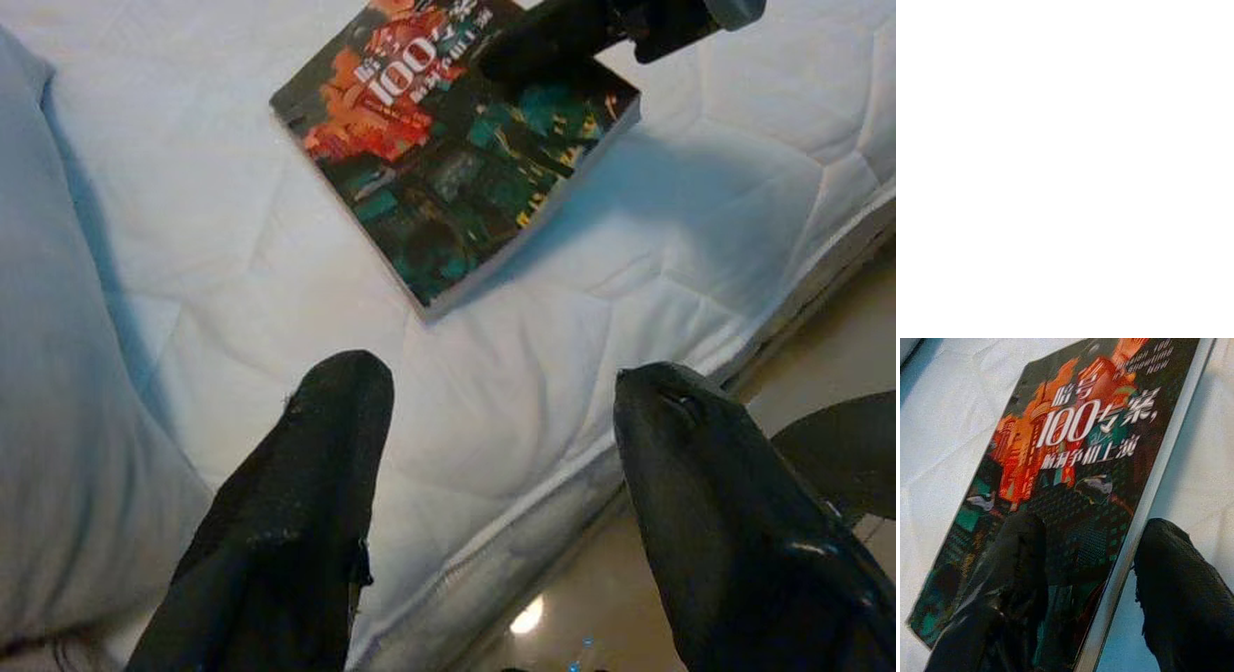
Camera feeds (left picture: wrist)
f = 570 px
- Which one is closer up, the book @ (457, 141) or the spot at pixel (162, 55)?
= book @ (457, 141)
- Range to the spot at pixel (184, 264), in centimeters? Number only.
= 33.7
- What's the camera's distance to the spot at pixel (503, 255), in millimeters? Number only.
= 309
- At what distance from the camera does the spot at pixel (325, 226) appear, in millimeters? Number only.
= 340
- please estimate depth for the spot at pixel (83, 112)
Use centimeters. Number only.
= 41.3
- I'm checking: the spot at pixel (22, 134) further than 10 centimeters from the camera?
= yep
